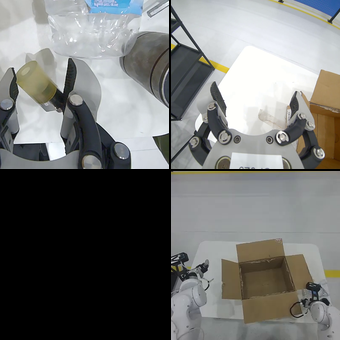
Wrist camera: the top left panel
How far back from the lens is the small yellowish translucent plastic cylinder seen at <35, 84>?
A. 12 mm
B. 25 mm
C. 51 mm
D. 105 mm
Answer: D
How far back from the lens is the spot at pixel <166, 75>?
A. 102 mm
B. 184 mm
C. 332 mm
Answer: A
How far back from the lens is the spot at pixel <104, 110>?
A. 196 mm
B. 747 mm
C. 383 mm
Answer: A
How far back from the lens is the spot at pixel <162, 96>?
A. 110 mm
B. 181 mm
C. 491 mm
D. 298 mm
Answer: A
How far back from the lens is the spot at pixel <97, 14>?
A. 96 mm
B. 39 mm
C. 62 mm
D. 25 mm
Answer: A
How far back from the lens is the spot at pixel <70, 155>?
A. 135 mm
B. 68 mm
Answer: B
